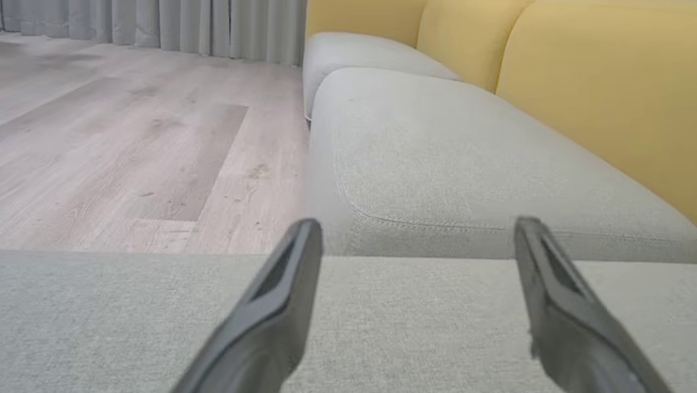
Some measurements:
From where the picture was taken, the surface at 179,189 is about 1374 mm away.
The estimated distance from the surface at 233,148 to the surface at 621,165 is 1255 mm.
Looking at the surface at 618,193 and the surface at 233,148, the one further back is the surface at 233,148.
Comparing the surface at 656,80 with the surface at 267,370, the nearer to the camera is the surface at 267,370.
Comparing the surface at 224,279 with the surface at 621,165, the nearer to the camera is the surface at 224,279.
